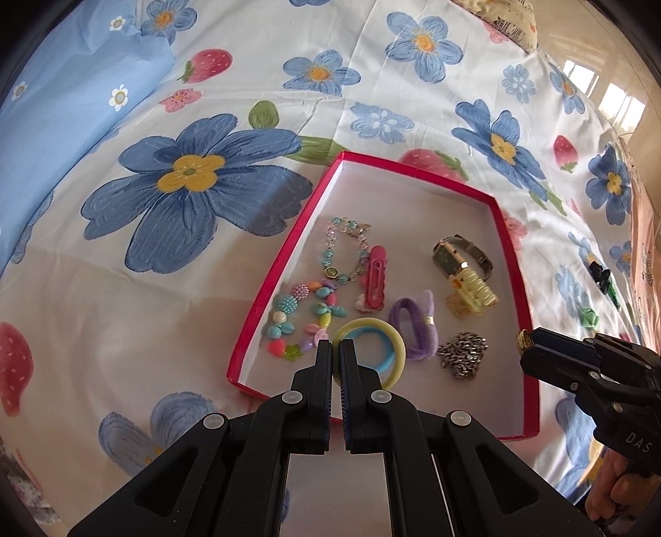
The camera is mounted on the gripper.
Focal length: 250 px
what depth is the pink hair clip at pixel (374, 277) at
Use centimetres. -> 20.1 centimetres
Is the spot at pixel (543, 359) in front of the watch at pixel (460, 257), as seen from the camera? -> Yep
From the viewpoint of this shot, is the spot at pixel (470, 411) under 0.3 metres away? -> Yep
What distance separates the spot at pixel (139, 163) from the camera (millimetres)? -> 231 millimetres
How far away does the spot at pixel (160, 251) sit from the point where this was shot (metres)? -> 0.183 metres
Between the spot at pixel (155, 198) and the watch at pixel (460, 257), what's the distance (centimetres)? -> 31.0 centimetres
